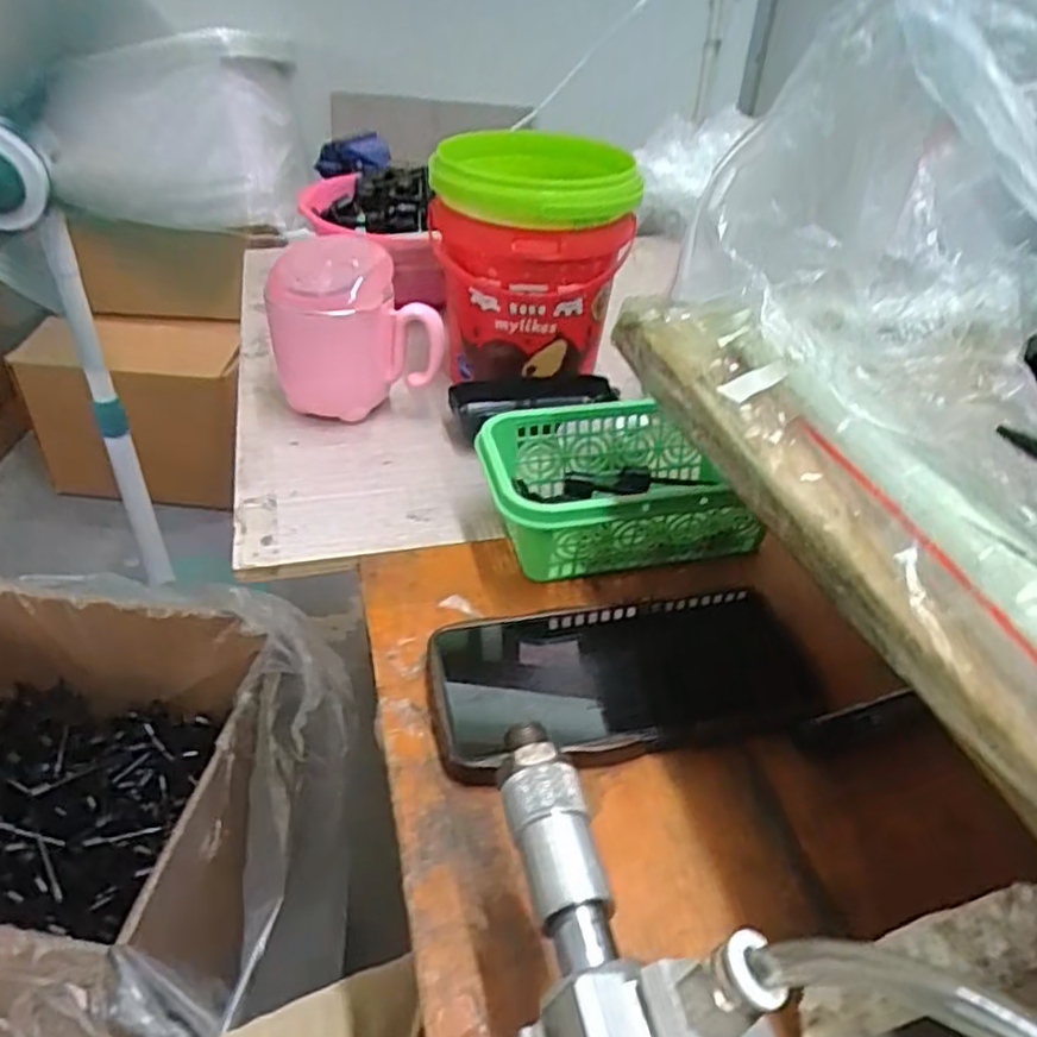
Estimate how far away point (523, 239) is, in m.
0.477
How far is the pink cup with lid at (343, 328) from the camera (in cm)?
51.0
